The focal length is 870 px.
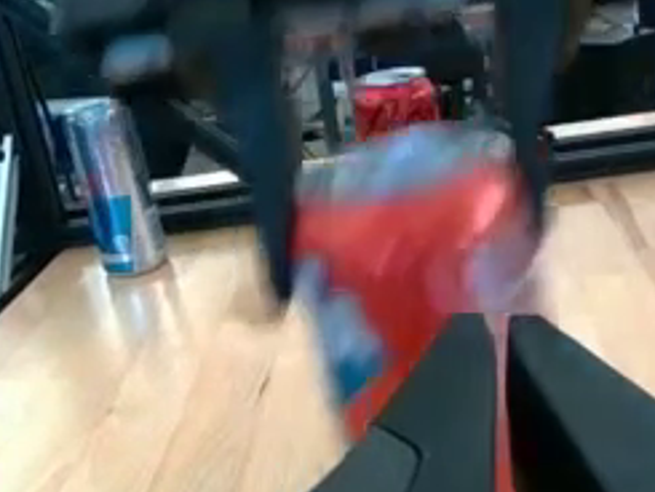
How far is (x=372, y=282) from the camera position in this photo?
0.656ft

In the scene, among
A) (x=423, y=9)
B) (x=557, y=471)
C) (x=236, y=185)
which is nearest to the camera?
(x=557, y=471)

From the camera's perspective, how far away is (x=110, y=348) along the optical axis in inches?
22.64

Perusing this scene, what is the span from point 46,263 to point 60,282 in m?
0.059

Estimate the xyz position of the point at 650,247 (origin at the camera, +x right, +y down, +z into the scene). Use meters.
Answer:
(0.221, 0.001, 0.569)

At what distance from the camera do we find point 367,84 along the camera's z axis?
2.092ft

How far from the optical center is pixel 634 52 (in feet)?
8.942

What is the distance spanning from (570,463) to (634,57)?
290.7cm

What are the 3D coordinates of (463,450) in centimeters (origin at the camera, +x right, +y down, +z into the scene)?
(1.1, 1.7, 7.0)

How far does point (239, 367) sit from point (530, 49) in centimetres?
33.1

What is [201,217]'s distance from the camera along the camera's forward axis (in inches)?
30.34

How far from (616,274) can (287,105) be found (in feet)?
1.180

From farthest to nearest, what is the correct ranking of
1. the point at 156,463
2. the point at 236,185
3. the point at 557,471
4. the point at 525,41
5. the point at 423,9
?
the point at 236,185 > the point at 156,463 > the point at 423,9 > the point at 525,41 > the point at 557,471

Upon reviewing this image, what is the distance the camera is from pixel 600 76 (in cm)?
270.2

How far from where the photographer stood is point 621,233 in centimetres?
59.6

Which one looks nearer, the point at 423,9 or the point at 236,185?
the point at 423,9

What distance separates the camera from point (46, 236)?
30.78 inches

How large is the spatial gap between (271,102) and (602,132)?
60.2 cm

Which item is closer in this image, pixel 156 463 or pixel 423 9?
pixel 423 9

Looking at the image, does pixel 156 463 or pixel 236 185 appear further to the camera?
pixel 236 185

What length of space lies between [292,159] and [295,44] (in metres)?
0.037

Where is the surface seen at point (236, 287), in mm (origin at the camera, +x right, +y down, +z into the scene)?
(-64, 29, 634)

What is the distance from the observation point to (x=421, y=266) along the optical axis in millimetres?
196
